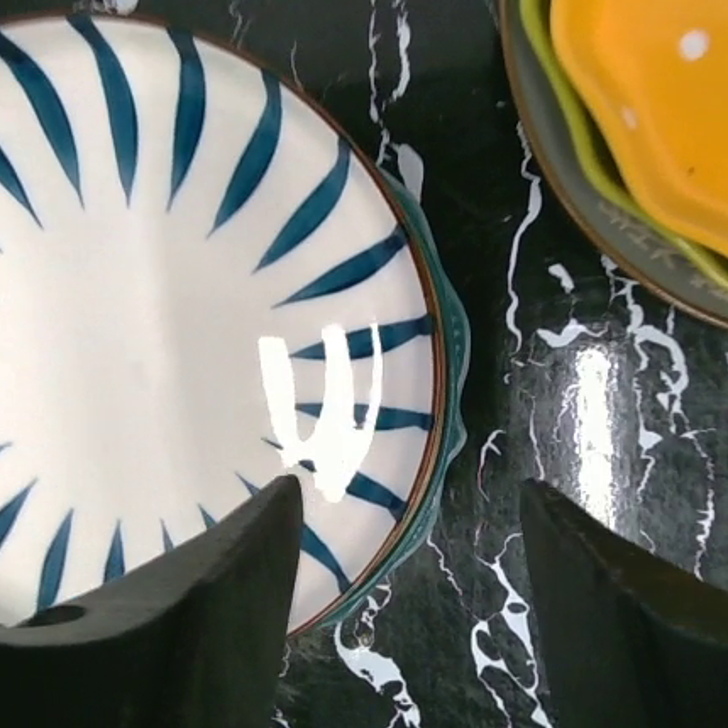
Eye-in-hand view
I need the approach-axis distance from the fingertips to the striped plate at 158,288. Give it in centimetres. Round it.
Answer:
Roughly 8 centimeters.
Figure out whether the striped plate at 158,288 lies left or right of the hand.
Answer:
For the striped plate at 158,288, it's left.
